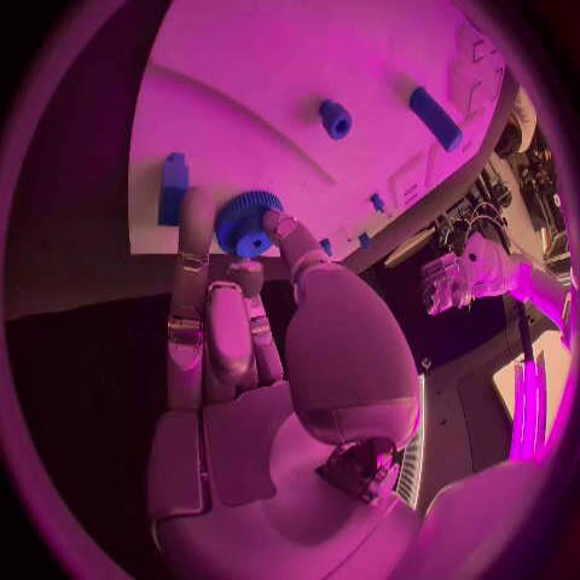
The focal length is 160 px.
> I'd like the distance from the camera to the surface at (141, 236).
Its depth is about 3.5in.
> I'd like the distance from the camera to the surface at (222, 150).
Its depth is about 2.9in.
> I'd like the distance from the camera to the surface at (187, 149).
Its depth is about 2.5in.
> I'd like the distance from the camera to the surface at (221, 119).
Its depth is about 2.3in.
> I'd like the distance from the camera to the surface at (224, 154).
Its depth is about 3.0in.
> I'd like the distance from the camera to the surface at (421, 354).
Its depth is about 82.3in.
